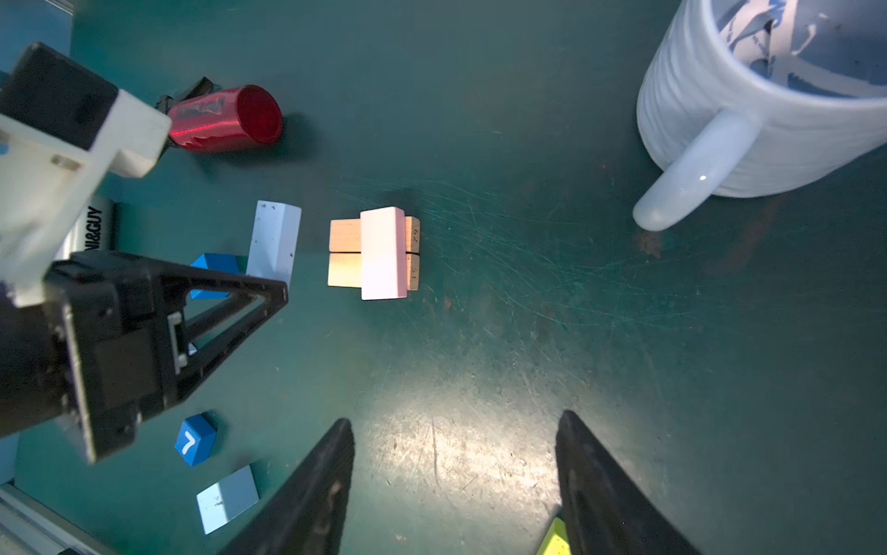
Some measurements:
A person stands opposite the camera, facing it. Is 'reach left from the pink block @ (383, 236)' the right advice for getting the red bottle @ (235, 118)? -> no
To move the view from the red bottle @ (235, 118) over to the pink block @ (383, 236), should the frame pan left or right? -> right
